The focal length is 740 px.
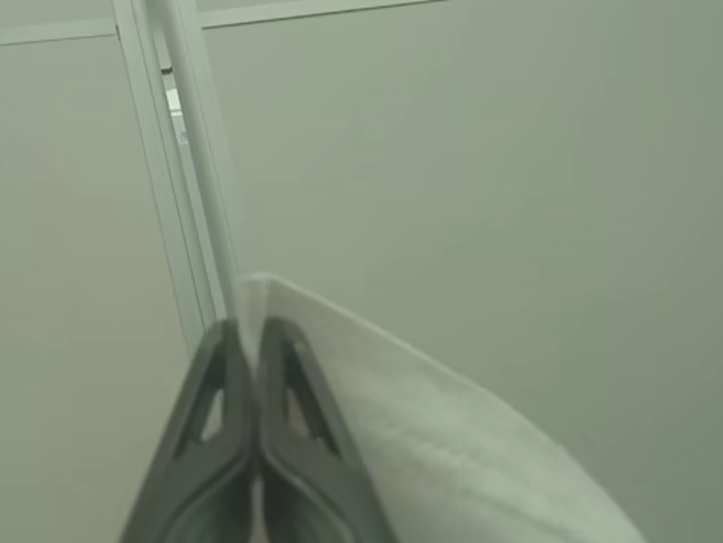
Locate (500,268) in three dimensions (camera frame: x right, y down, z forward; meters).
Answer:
(0.103, -0.002, 0.582)

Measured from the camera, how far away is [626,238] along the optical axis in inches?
24.31

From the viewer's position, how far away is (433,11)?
627 mm

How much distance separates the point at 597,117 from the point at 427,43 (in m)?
0.153

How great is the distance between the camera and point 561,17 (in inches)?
25.80

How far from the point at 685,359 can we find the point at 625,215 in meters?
0.121

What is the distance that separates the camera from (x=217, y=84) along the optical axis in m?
0.566

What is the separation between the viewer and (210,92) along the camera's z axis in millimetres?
564

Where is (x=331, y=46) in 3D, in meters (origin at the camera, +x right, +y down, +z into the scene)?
(-0.025, -0.178, 0.596)

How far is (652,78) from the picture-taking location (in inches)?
26.26

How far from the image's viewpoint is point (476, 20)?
0.634 m

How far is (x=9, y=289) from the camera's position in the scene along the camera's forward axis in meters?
0.487

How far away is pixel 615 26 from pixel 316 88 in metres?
0.272

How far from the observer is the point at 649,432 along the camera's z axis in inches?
22.83

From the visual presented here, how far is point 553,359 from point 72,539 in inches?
14.24

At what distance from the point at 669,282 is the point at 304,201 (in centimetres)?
29.3

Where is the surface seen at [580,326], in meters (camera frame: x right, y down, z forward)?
(0.163, 0.042, 0.585)
